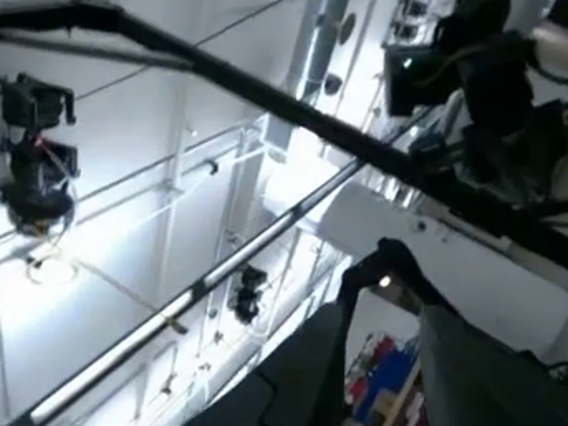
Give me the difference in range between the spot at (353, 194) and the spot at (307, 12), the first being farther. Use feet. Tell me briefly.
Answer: Around 2.3 feet, I think.
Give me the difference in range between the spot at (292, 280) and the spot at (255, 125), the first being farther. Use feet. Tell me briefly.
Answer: Around 2.5 feet, I think.
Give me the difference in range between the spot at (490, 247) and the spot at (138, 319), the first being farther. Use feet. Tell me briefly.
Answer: Around 3.8 feet, I think.
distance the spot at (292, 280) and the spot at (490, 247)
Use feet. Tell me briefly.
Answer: Around 6.4 feet, point to point.
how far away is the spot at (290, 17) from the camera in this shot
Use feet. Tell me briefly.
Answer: Depth: 13.2 feet.
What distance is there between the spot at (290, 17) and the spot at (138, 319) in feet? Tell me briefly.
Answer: Approximately 8.0 feet.
